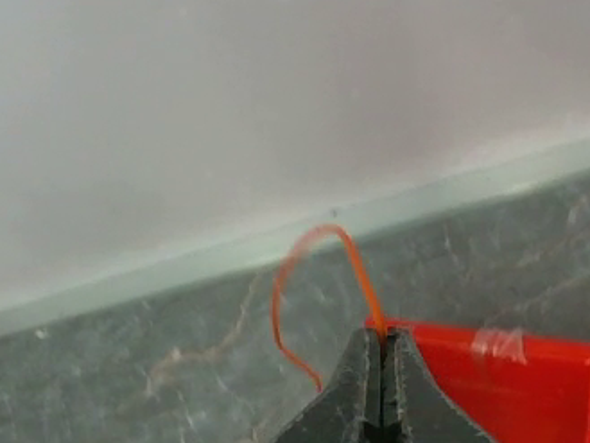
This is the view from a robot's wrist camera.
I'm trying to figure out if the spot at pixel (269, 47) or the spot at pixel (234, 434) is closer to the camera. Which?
spot at pixel (269, 47)
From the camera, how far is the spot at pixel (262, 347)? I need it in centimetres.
44.6
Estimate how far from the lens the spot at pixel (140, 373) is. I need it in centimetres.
47.0
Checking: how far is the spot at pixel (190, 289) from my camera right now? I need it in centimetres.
48.6
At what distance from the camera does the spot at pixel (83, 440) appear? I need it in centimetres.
46.3
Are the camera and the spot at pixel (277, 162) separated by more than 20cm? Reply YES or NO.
YES.
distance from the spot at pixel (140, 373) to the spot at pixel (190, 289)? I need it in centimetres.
6.4
